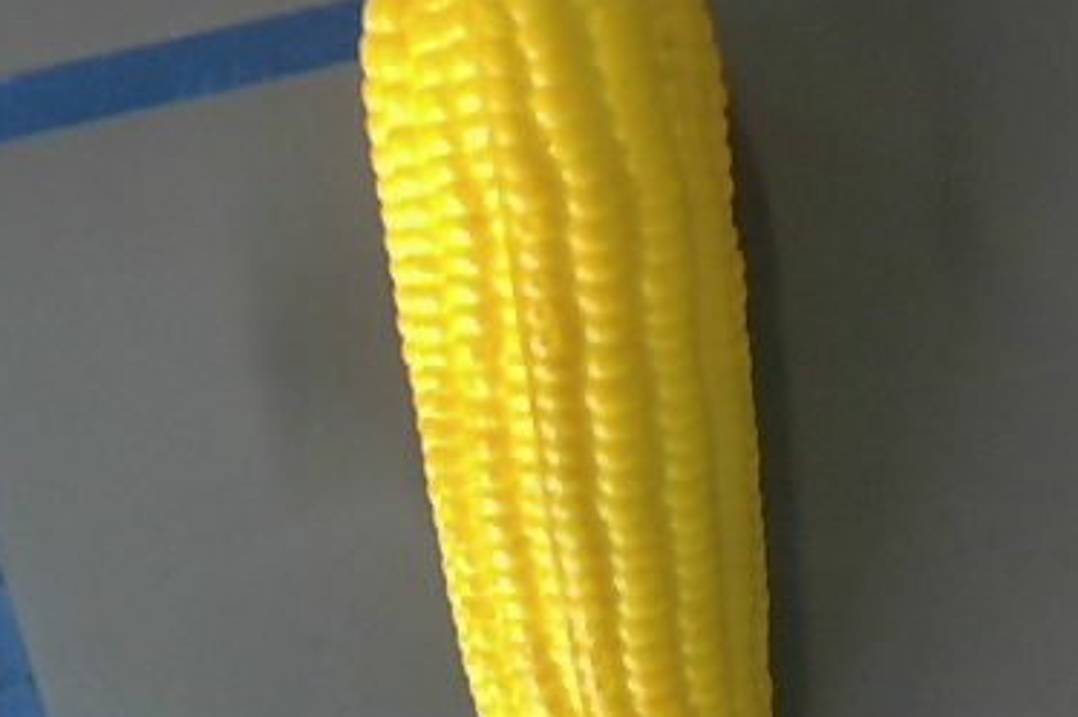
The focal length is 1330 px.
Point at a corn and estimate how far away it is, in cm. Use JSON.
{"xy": [543, 90], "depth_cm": 18.1}
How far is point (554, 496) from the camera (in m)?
0.191
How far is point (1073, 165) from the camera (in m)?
0.232
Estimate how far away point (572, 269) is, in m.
0.185
